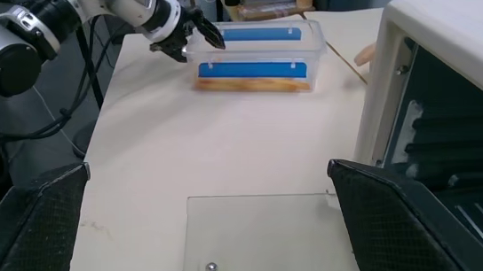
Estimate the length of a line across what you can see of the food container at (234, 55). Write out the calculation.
True size ≈ 18.2 cm
Opposite edges: (185, 55), (320, 55)
Apparent size = 320 - 185 = 135 px
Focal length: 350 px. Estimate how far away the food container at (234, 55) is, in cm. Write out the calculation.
Depth = focal length * true size / apparent size = 350 * 18.2 / 135 = 47.2 cm
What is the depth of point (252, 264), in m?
0.28
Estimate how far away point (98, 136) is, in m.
0.46
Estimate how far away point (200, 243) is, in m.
0.30
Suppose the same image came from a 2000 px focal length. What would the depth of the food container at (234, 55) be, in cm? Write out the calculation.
Depth = focal length * true size / apparent size = 2000 * 18.2 / 135 = 269.6 cm
